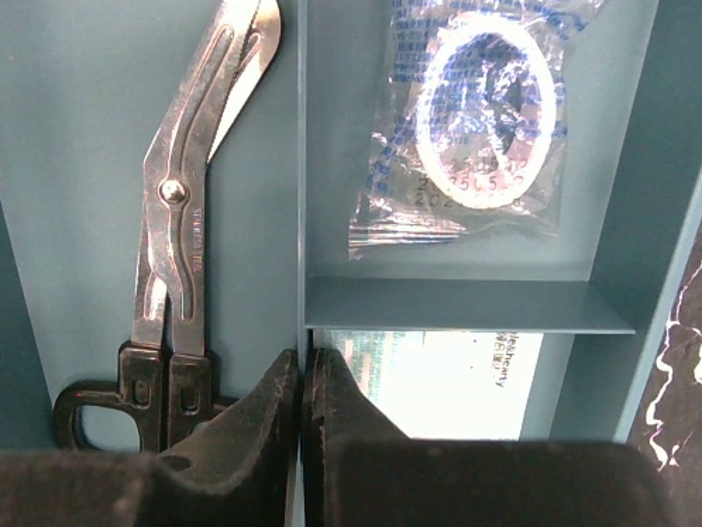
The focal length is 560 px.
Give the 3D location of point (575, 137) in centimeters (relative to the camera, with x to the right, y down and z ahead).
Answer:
(5.3, -2.9, 13.3)

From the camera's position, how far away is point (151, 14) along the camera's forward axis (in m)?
0.121

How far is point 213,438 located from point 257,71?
78 millimetres

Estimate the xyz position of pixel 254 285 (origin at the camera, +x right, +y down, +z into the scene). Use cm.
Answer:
(-2.5, 0.6, 14.1)

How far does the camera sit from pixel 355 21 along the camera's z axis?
122 mm

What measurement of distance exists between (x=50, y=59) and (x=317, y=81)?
0.058 meters

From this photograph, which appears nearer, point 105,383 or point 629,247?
point 629,247

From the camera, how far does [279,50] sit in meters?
0.120

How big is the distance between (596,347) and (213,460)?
0.108 meters

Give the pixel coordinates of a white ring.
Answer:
(484, 95)

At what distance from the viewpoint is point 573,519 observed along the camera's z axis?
0.031m

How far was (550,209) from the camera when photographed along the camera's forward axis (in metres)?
0.137

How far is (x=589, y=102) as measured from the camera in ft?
0.425

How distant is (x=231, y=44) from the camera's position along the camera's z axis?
11.9 cm

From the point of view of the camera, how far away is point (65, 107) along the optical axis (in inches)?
4.88

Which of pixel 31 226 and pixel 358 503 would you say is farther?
pixel 31 226

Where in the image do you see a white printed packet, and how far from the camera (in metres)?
[441,383], 0.160 metres

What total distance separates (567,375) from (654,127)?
6.9 centimetres

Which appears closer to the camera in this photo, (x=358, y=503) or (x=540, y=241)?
(x=358, y=503)
